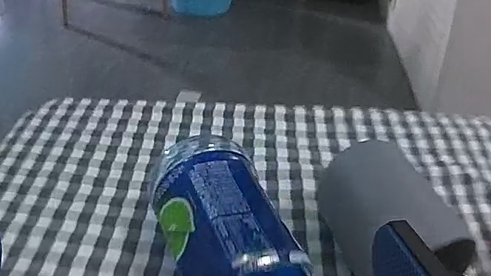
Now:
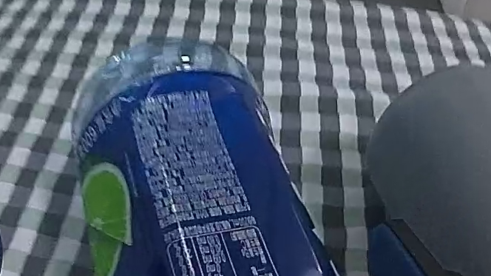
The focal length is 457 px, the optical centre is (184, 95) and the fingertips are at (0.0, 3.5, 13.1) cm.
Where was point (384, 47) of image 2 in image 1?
[335, 136]
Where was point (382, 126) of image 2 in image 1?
[321, 178]
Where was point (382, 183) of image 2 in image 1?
[329, 217]
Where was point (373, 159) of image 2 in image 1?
[318, 198]
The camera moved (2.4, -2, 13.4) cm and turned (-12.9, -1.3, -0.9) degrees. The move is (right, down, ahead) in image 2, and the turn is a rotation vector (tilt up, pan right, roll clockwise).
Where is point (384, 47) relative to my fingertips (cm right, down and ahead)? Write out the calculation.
In image 1: (335, 136)
Lens distortion: too large to triangulate
Depth ≈ 25.5 cm
Right of the camera ≈ 12.0 cm
Down from the camera ≈ -2.8 cm
Offset = (right, down, depth) − fingertips = (12.0, -2.8, 25.5) − (0.0, 3.5, 13.1) = (12.0, -6.3, 12.4) cm
Between the fingers? no
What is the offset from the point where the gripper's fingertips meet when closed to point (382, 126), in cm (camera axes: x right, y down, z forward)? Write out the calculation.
In image 1: (321, 178)
Lens distortion: too large to triangulate
Depth ≈ 15.6 cm
Right of the camera ≈ 7.3 cm
Down from the camera ≈ 1.1 cm
Offset = (right, down, depth) − fingertips = (7.3, 1.1, 15.6) − (0.0, 3.5, 13.1) = (7.3, -2.4, 2.5) cm
Between the fingers? no
